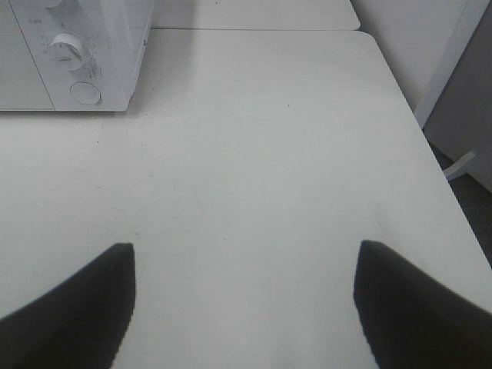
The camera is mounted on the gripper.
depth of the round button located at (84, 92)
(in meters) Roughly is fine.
0.49

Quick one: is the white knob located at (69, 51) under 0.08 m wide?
Yes.

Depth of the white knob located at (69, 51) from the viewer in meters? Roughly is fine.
0.42

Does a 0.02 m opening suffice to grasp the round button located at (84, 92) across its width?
No.

